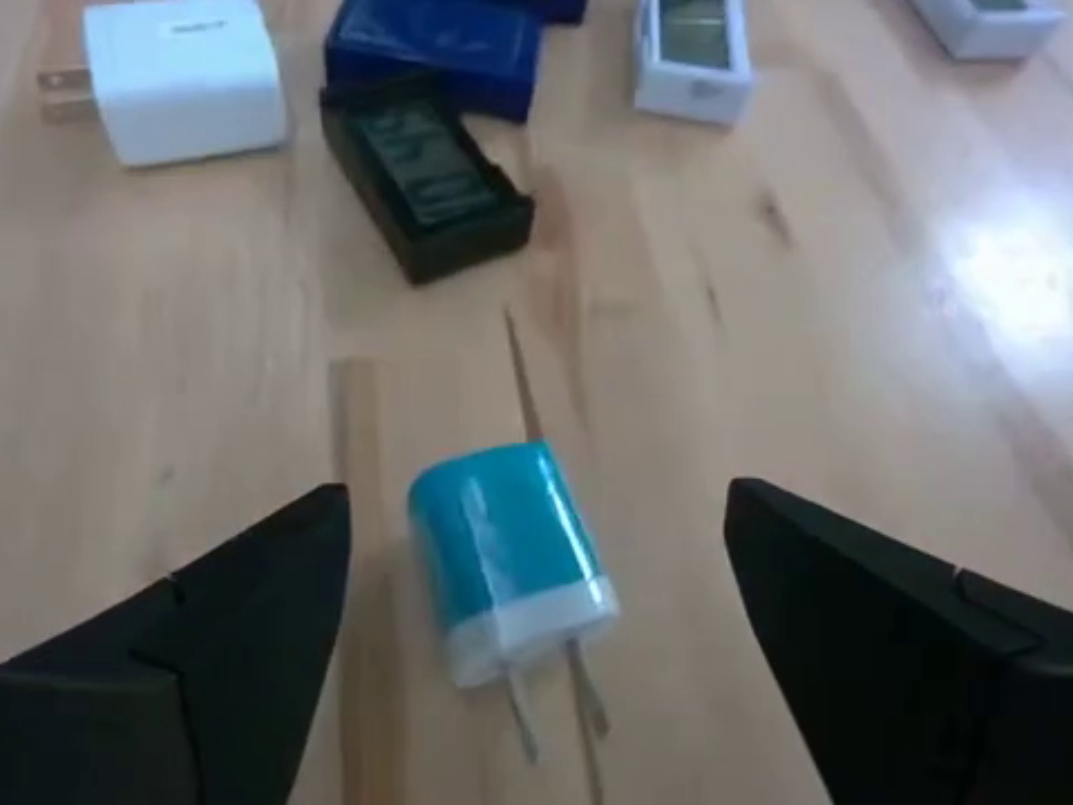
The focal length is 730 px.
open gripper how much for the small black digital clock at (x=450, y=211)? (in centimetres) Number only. 3.4
